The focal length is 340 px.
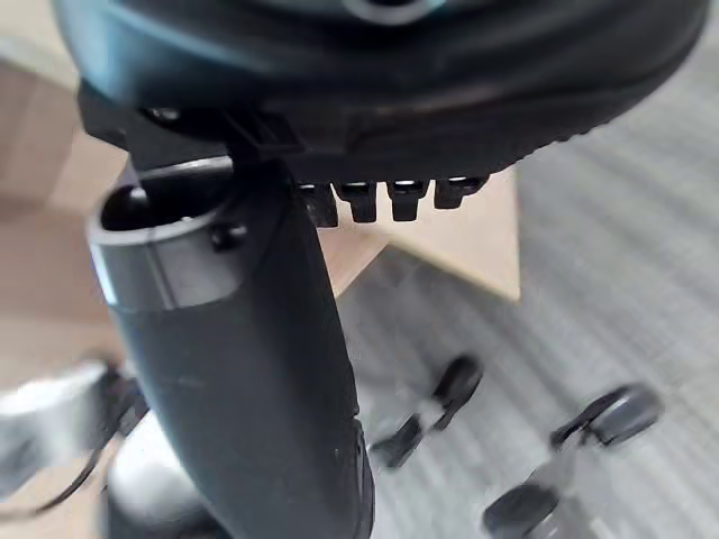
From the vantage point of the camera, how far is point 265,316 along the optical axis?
5.3 cm

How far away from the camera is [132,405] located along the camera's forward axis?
0.941ft

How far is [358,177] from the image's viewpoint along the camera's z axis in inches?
2.76

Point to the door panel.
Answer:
(472, 236)

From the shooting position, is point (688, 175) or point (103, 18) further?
point (688, 175)

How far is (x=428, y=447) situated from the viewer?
738 millimetres

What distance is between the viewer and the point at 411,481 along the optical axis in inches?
29.35

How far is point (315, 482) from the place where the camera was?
6.9 centimetres

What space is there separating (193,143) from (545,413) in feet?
2.397

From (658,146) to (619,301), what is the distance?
290 mm

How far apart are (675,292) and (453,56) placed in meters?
0.718

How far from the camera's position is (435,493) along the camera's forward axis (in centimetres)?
71.2

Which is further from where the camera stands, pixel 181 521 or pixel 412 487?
pixel 412 487

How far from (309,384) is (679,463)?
2.371ft

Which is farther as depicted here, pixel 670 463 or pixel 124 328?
pixel 670 463

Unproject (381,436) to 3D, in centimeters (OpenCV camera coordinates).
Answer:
(2.1, 23.8, 49.9)

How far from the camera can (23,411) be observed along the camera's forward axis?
9.61 inches

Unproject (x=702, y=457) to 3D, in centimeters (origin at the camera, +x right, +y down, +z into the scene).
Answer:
(50.8, 27.8, 49.9)
